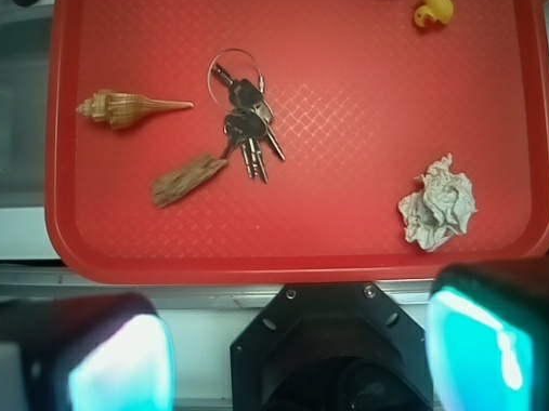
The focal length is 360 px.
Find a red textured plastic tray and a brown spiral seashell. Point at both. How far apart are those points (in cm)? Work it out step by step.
Red textured plastic tray: pixel (331, 239), depth ≈ 28.5 cm
Brown spiral seashell: pixel (127, 108), depth ≈ 27.2 cm
Offset across the image ≈ 19.0 cm
Depth offset = 28.5 − 27.2 = 1.3 cm
Total distance = √(offset across the image² + depth offset²) = √(19.0² + 1.3²) = 19.0 cm
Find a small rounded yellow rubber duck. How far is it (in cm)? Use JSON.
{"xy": [433, 8], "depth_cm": 27.7}
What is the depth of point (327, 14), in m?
0.295
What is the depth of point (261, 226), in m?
0.284
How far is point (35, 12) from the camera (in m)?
0.291
